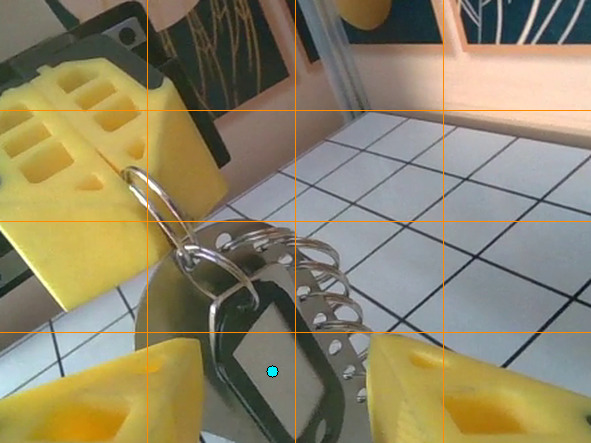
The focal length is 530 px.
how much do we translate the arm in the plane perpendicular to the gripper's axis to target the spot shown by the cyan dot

left: 0.1 inches, down: 0.6 inches

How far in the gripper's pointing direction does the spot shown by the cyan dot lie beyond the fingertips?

0.4 inches

